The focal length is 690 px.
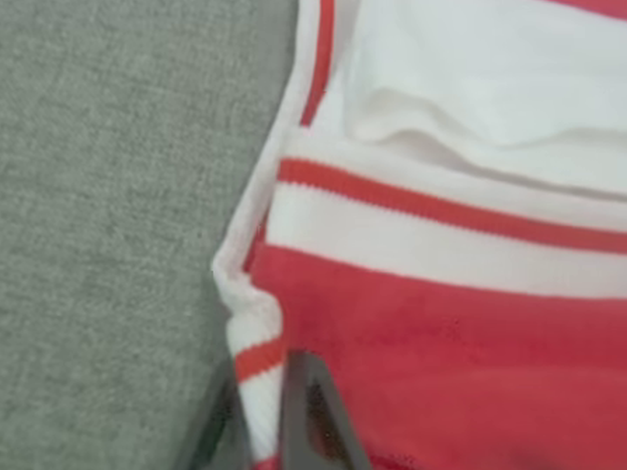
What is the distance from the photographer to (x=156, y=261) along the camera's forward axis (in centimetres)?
11.2

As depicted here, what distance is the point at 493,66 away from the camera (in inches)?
5.51

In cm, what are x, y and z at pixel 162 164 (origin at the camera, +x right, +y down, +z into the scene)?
(-2.7, -1.2, 12.3)

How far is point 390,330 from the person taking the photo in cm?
10.8

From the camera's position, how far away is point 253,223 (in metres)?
0.120

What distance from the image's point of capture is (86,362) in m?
0.100

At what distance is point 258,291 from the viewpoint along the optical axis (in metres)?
0.107

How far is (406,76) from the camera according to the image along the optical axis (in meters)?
0.132

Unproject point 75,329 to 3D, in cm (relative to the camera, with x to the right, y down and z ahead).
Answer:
(-3.7, 1.4, 10.2)

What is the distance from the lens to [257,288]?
10.8cm

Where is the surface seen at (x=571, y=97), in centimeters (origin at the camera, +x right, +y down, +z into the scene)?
(4.9, -2.5, 13.9)

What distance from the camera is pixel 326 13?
153mm

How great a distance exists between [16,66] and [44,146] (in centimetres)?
1.9
